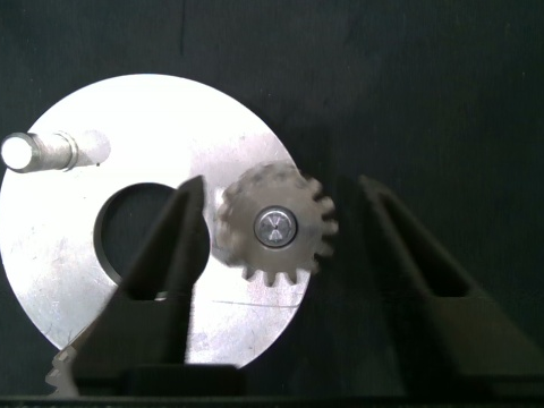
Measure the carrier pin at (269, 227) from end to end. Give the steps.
Actual size ≈ 1.3 cm
Edges: (254, 227), (297, 227)
Size in the image = 297 - 254 = 43 px
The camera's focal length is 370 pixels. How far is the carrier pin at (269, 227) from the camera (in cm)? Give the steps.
Distance = focal length · actual size / size in the image = 370 · 1.3 / 43 = 11.2 cm
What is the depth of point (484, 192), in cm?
15.4
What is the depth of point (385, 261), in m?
0.094
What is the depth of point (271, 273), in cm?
11.9
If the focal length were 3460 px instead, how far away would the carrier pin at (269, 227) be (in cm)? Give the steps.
Distance = focal length · actual size / size in the image = 3460 · 1.3 / 43 = 104.6 cm
